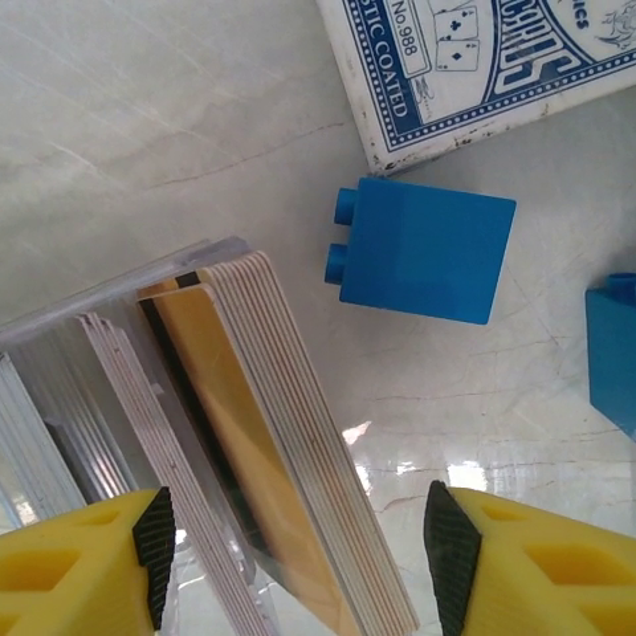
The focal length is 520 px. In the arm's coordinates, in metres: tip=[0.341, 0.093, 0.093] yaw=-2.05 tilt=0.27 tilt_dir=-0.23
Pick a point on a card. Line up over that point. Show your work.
Card: pixel (457, 56)
Going straight down, the gripper lands at: (301, 496)
Gap right in the picture ≈ 0.038 m
Gap up in the picture ≈ 0.090 m
Picture right, in the arm's axes = (cos(yaw), sin(yaw)) = (cos(-2.05), sin(-2.05)) = (-0.461, -0.887)
Picture up, in the arm's axes = (-sin(yaw), cos(yaw)) = (0.887, -0.461)
Move = gap right × picture right + gap up × picture up = 0.038 × (-0.461, -0.887) + 0.090 × (0.887, -0.461) = (0.062, -0.075) m
Target = tip + move = (0.341, 0.093) + (0.062, -0.075) = (0.403, 0.018) m
Distance to move = √(0.062² + (-0.075)²) = 0.097 m
Lined up to begin with (within 0.02 m)? 0.097 ≥ 0.02, so no
